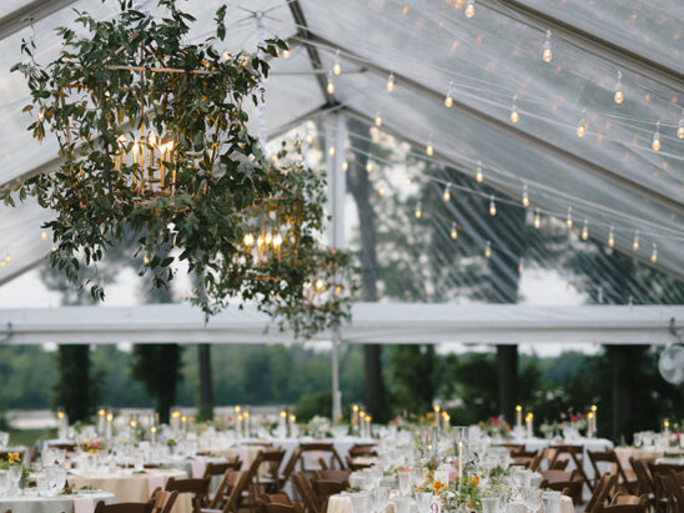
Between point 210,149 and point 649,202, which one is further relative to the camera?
point 649,202

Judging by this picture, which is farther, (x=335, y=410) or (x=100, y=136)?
(x=335, y=410)

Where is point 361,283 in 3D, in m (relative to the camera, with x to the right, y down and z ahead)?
(0.28, 0.42, 17.53)

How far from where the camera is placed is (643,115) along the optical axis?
10.2 metres

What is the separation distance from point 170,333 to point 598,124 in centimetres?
860

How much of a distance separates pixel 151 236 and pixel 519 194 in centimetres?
1091

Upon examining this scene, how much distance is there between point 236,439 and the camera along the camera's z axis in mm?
14883

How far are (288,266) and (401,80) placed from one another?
3651 millimetres

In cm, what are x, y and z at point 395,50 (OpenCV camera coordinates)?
(53, -209, 1190)

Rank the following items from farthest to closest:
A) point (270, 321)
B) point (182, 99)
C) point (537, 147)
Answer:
1. point (270, 321)
2. point (537, 147)
3. point (182, 99)

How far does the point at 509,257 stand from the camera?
17458mm

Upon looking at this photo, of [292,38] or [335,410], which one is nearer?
[292,38]

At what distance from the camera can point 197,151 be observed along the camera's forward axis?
5.45m

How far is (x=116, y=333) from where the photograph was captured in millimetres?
17455

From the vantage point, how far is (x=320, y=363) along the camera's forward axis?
27.5 meters

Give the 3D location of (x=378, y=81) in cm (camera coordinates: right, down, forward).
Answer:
(43, -209, 1399)

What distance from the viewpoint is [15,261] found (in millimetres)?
16582

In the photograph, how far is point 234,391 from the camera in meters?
27.8

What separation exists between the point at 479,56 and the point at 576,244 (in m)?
7.04

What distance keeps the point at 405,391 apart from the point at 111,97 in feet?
58.5

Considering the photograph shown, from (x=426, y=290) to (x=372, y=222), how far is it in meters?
1.33

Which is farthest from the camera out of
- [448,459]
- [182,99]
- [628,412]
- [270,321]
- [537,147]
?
[628,412]

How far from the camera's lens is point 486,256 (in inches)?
690
